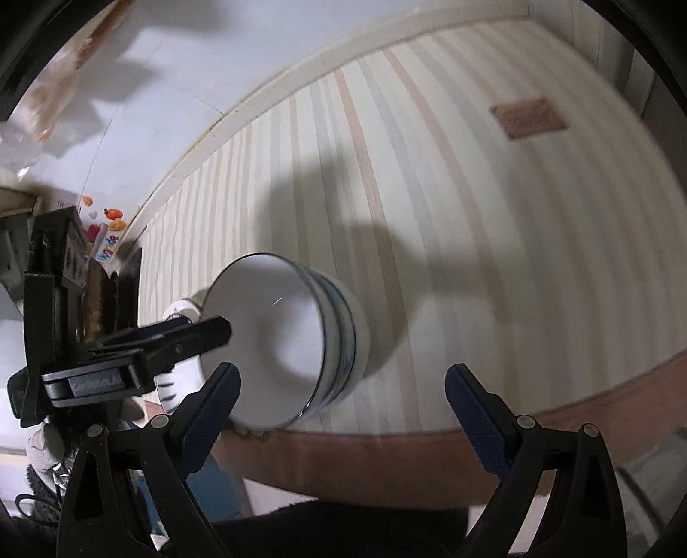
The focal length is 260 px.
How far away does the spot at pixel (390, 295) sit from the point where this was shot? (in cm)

Approx. 21.6 centimetres.

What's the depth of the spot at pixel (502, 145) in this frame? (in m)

Approx. 0.177 metres.

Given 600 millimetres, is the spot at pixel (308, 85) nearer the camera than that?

Yep.

